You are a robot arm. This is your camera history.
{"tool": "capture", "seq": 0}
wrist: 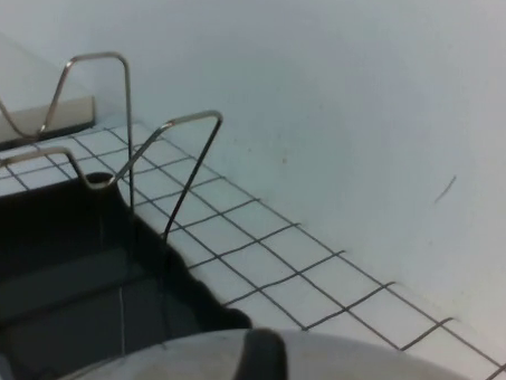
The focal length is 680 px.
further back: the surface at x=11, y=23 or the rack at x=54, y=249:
The surface at x=11, y=23.
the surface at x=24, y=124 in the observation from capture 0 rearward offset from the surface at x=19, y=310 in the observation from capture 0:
27.3 centimeters.
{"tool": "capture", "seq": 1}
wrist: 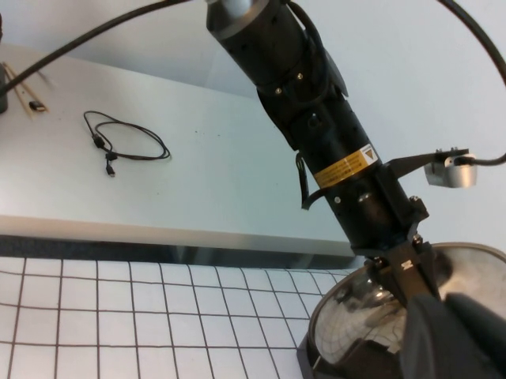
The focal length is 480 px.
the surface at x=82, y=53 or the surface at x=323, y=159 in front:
The surface at x=323, y=159.
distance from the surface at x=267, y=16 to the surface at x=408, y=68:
57.7 centimeters.
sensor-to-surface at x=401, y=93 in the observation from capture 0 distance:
48.6 centimeters.
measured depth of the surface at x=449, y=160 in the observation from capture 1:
38.7 centimeters.
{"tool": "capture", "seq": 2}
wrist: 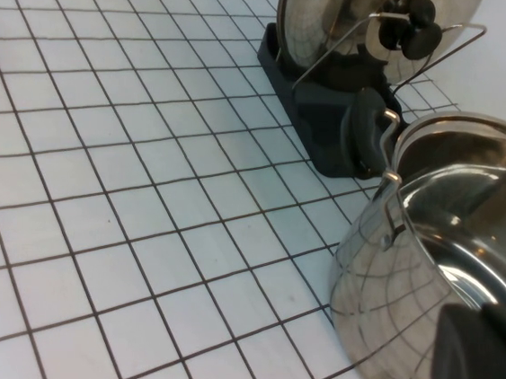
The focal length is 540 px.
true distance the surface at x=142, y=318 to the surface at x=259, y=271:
10.4 centimeters.
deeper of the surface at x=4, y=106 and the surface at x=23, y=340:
The surface at x=4, y=106.
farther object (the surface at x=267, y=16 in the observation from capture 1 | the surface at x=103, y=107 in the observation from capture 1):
The surface at x=103, y=107 in the observation from capture 1.
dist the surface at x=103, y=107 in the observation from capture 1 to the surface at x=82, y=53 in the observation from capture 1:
24.9 centimeters.
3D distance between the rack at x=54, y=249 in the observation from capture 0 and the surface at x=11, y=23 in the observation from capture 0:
45.1 centimeters.
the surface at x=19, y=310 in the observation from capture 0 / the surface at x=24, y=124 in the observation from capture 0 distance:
32.6 centimeters.
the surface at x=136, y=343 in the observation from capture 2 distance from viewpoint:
36.5 centimeters.
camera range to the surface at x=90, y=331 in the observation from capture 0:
45.2 centimeters.
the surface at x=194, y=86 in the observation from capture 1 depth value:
110.9 centimeters.
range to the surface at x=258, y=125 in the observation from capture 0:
59.7 centimeters.
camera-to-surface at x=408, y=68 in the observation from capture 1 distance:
83.4 centimeters.
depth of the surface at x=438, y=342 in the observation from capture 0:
48.8 centimeters.
